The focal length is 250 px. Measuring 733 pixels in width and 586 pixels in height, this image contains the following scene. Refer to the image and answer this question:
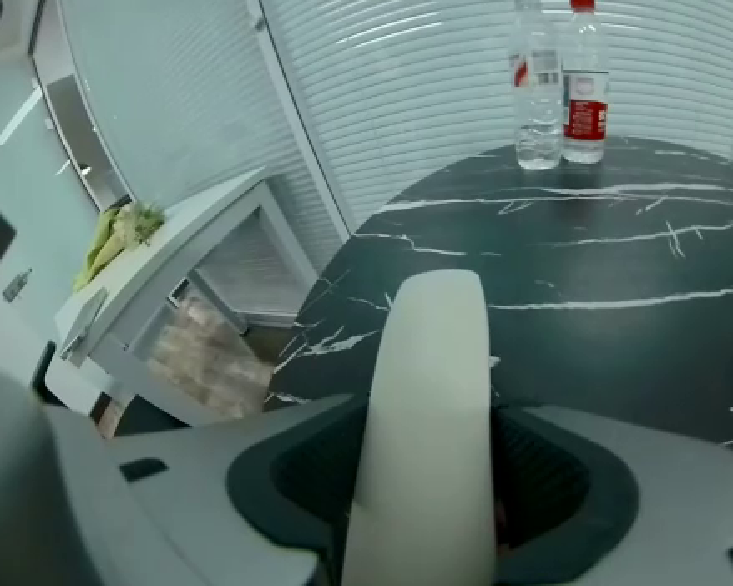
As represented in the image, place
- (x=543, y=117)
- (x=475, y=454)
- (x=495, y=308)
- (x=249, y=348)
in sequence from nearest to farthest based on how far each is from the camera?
1. (x=475, y=454)
2. (x=495, y=308)
3. (x=543, y=117)
4. (x=249, y=348)

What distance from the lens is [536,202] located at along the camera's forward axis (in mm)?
205

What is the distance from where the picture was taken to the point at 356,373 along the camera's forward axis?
150mm

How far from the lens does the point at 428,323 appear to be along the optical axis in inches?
4.30

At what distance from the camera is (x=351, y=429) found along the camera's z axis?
89 mm

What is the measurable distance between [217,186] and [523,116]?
829 mm

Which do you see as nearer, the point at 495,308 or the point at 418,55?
the point at 495,308

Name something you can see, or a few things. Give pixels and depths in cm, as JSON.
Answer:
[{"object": "handset", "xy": [431, 421], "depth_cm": 8.8}]

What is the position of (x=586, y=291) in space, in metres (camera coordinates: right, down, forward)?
(0.138, 0.001, 0.121)

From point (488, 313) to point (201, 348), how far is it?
1826 mm

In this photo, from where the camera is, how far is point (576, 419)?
2.17 inches

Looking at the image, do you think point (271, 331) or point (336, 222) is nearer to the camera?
point (336, 222)

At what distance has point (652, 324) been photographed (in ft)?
0.282

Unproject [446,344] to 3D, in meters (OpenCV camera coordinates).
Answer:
(0.033, 0.022, 0.102)

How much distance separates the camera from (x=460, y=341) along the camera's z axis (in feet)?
0.331

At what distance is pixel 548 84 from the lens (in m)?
0.177

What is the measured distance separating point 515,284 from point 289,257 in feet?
2.299

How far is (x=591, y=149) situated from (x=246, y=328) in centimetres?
163.1
